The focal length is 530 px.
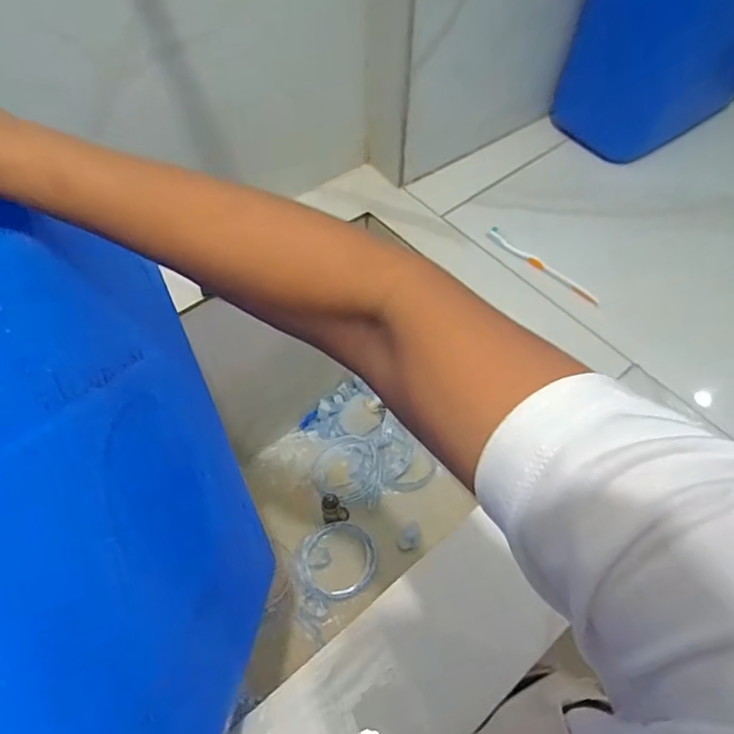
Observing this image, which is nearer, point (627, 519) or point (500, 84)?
point (627, 519)

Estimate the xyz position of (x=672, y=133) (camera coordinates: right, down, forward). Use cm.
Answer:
(52.9, -40.2, 91.1)

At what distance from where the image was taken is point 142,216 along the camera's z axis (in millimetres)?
262

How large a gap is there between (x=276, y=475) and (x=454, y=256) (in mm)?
518

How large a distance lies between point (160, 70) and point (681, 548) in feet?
1.985

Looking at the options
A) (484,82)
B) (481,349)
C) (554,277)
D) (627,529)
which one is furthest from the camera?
(484,82)

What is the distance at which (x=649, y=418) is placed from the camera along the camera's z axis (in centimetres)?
17.4

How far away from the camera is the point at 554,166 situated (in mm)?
920

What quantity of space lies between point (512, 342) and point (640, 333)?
93.6cm

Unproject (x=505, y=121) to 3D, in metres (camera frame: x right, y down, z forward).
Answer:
(0.215, -0.378, 0.822)

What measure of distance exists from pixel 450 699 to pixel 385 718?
54 millimetres

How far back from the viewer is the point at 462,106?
0.762m

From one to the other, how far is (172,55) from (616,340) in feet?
2.966

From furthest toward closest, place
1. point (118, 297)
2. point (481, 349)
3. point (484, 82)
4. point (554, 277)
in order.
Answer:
point (484, 82) → point (554, 277) → point (118, 297) → point (481, 349)

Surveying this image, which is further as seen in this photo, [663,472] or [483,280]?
[483,280]

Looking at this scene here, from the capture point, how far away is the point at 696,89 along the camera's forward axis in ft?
2.742

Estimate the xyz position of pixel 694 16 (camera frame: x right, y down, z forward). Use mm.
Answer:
(476, -506, 766)

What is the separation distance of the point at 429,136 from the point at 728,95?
0.521m

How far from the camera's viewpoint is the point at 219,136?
2.087 ft

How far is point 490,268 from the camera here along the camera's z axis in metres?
0.715

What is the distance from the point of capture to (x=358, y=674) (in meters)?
0.445

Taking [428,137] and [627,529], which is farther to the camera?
[428,137]

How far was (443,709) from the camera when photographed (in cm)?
40.8
